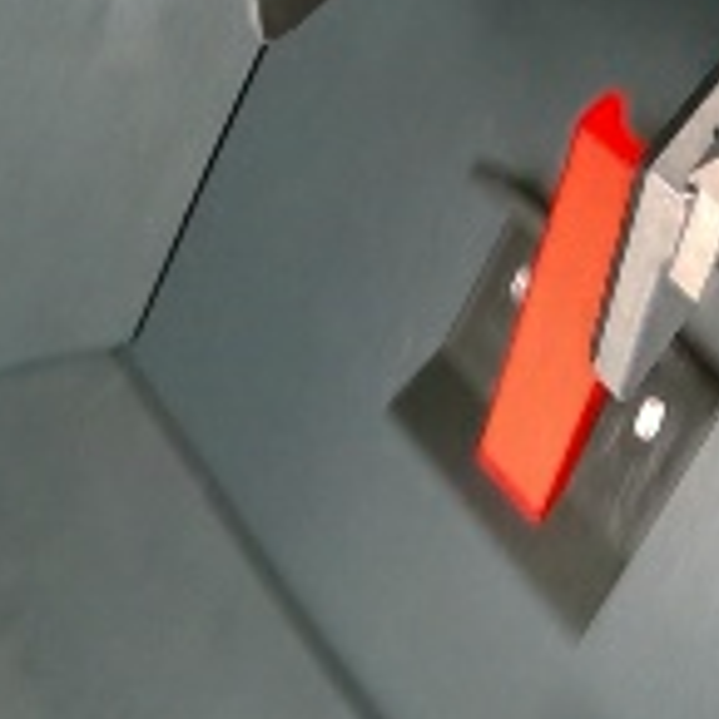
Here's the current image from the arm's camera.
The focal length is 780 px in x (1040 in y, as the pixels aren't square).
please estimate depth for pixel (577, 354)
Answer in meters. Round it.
0.29m.
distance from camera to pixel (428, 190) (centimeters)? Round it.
40cm from the camera.
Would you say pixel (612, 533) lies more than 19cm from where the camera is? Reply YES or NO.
YES
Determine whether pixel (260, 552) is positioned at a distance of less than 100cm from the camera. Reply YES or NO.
YES
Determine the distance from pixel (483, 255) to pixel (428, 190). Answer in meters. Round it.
Roughly 0.04m.
